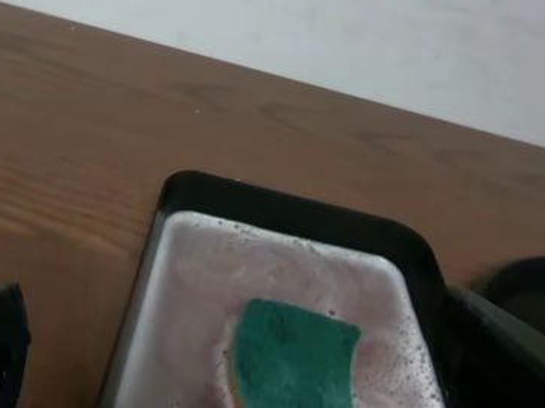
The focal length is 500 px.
Along the approach axis only, how far from the fingertips to the green sponge? ~10.3 centimeters
How much up-down offset separates the green sponge from the TCP's approach line in the tool frame? Down 13.1 centimeters
Relative to the gripper, how far over to the left or right is the green sponge? Right 3.1 centimeters
